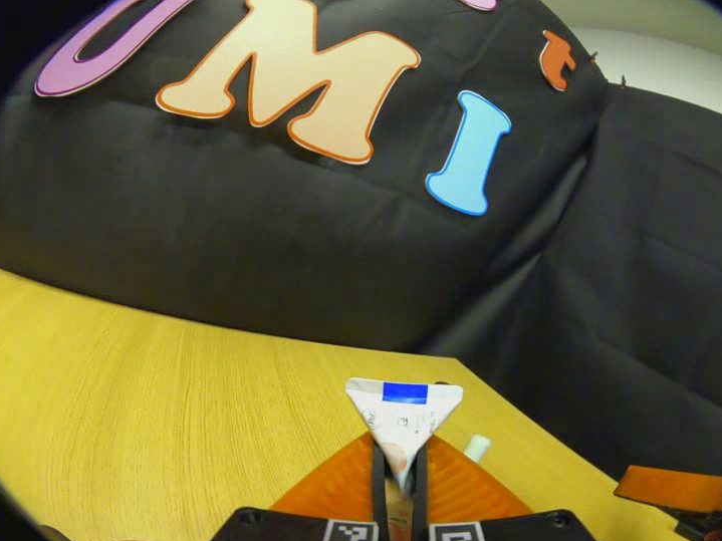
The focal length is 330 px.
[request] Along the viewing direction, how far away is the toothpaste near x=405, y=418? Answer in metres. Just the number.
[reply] 0.12
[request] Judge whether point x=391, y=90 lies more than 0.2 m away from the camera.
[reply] Yes
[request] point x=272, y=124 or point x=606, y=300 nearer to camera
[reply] point x=272, y=124
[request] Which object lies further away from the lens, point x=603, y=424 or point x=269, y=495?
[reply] point x=603, y=424
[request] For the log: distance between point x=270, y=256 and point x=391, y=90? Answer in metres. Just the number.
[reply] 0.36
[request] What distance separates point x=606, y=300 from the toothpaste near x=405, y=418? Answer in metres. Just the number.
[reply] 0.70
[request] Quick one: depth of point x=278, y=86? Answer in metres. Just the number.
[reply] 0.39
